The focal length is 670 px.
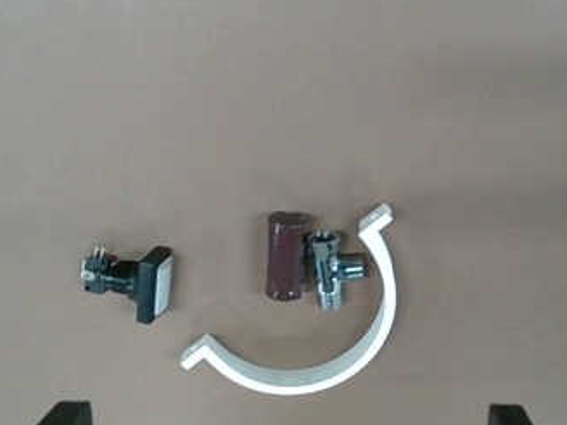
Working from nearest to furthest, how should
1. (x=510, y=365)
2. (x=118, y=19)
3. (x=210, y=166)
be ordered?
(x=118, y=19) < (x=210, y=166) < (x=510, y=365)

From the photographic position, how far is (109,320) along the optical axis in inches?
21.13

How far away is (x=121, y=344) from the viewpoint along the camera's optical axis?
0.543m

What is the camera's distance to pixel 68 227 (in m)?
0.513

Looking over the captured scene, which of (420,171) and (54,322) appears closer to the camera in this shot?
(420,171)

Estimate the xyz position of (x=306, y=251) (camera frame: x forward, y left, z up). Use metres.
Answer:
(0.499, -0.018, -0.028)

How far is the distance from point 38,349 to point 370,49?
13.72 inches

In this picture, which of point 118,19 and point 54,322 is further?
point 54,322

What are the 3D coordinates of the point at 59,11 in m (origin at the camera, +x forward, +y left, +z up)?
(0.462, 0.152, 0.137)

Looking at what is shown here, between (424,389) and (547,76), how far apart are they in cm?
26.5

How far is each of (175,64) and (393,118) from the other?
0.158 m

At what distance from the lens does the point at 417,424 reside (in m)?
0.556

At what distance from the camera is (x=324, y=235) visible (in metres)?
0.498

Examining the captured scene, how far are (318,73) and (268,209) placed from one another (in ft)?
0.353

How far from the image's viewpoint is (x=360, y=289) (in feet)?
1.699

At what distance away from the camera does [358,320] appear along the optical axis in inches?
20.76

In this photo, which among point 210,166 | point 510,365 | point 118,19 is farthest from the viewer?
point 510,365

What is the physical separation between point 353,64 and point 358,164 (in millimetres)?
73

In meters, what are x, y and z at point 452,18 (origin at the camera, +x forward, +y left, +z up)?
(0.449, -0.116, 0.134)

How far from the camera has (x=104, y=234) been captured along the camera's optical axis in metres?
0.513

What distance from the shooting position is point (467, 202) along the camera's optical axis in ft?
1.615

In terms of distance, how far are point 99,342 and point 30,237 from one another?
0.324 feet

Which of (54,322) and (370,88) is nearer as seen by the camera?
(370,88)
